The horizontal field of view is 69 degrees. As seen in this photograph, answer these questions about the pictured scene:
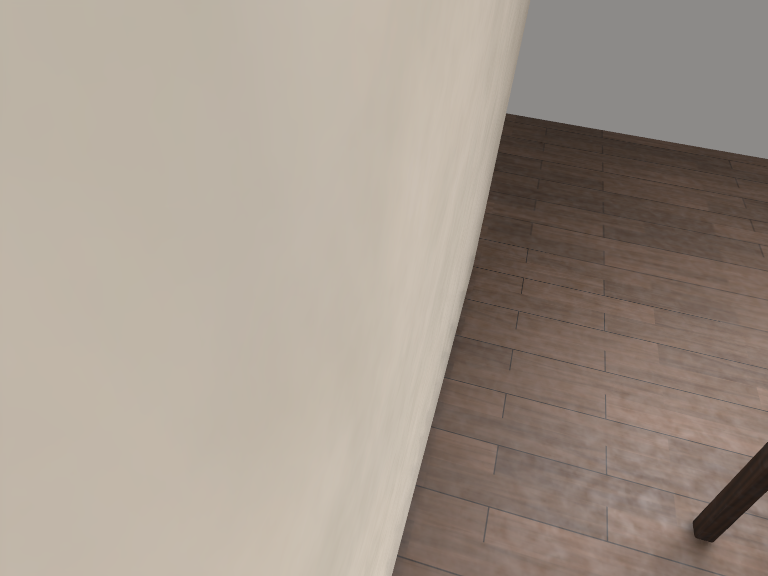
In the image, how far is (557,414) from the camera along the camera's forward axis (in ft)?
6.93

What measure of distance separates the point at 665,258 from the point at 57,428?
3162 millimetres

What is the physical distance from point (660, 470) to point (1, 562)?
7.294 ft

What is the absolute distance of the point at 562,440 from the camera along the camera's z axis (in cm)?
203.0

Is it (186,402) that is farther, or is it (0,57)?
(186,402)

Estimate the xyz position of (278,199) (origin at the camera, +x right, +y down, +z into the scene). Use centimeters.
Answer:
(-3.0, -2.5, 15.7)

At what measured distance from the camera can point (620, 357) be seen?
7.696 ft

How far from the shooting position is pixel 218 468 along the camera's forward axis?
0.16 metres

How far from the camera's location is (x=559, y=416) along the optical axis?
2.11 m

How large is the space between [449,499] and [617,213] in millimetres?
2046

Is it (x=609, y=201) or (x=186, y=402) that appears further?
(x=609, y=201)

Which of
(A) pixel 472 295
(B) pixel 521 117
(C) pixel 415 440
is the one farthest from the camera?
(B) pixel 521 117

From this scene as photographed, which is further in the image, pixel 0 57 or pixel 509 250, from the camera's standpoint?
pixel 509 250

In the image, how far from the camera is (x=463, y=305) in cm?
252.5

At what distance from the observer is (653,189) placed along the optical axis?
3368mm

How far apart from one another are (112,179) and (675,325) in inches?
109.32

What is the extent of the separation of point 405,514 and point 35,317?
1657 millimetres

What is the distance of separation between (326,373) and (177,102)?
0.580ft

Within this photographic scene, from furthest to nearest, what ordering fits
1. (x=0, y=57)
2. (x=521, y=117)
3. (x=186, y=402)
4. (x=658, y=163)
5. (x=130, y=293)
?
(x=521, y=117) → (x=658, y=163) → (x=186, y=402) → (x=130, y=293) → (x=0, y=57)

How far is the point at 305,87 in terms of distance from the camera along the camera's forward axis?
6.20 inches

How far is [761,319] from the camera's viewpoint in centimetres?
257.0

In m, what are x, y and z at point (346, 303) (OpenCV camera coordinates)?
(-0.018, 0.007, 0.268)

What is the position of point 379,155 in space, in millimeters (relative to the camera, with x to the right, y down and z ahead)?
(-2, -63, 265)
